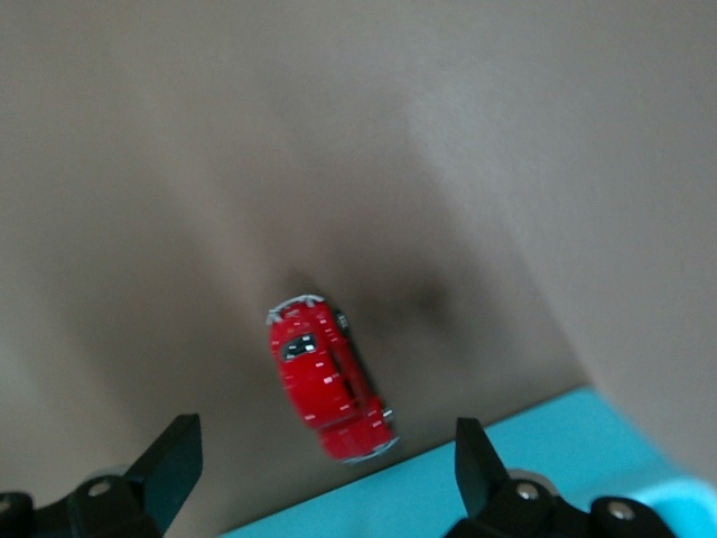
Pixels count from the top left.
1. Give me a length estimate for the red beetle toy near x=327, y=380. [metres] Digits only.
0.108
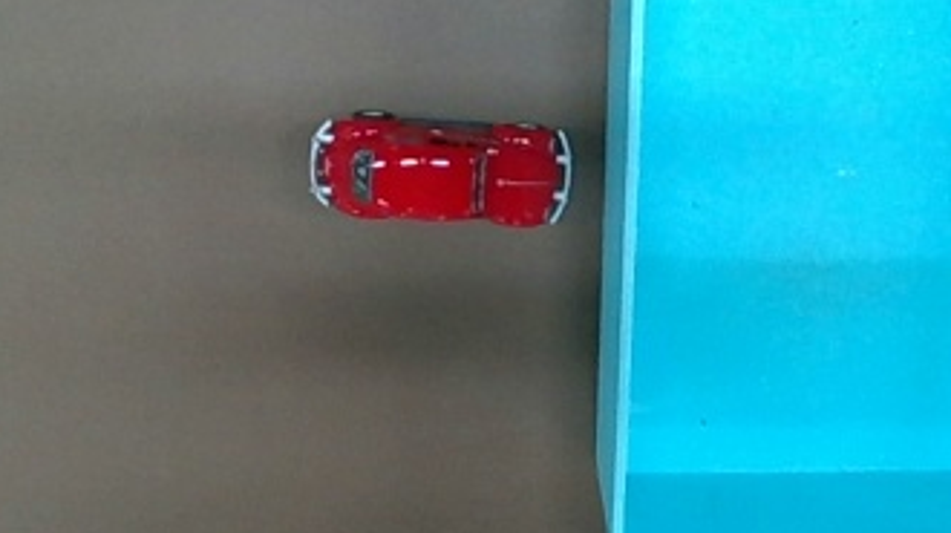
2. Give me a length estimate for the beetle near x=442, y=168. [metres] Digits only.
0.114
